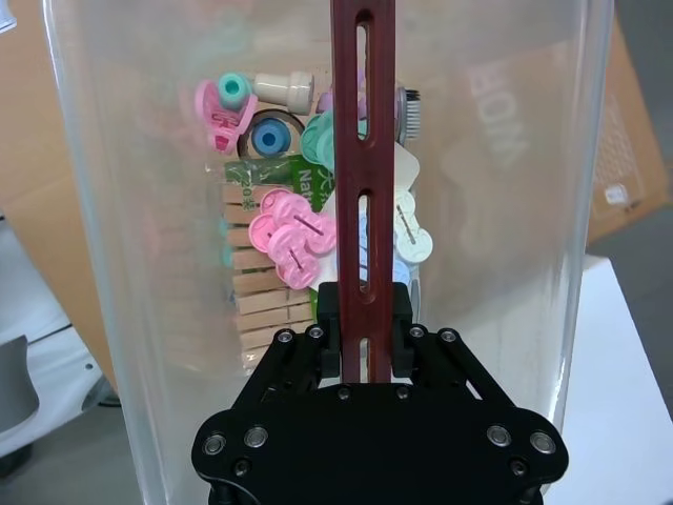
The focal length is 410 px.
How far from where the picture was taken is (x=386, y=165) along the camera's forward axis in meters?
0.144

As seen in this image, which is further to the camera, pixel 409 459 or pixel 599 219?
pixel 599 219

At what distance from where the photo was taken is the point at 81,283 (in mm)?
417

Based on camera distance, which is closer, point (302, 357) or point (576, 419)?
point (302, 357)

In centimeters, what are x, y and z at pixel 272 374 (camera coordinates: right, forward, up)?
(-2.1, 13.9, -4.1)

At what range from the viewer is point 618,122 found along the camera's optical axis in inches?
18.01

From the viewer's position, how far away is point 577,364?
0.450 m

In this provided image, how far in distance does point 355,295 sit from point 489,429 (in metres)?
0.063

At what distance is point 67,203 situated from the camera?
0.405m

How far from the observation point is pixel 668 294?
1063mm

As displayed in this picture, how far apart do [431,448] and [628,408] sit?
48.8cm

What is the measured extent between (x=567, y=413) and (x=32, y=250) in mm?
591

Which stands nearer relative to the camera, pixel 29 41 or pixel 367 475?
pixel 367 475

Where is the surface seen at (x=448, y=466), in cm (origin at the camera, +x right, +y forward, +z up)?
(2.8, 10.1, -5.3)

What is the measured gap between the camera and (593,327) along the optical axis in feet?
1.463

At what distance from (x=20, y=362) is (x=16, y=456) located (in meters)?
0.737

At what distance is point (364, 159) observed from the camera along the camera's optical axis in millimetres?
143

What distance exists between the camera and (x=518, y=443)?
0.106 metres

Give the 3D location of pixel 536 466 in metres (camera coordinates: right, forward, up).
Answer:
(0.050, 0.101, -0.053)

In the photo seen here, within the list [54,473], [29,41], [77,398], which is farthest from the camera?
[54,473]

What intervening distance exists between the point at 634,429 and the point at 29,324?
755 millimetres

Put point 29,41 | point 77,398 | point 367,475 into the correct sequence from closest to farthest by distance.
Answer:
point 367,475, point 29,41, point 77,398
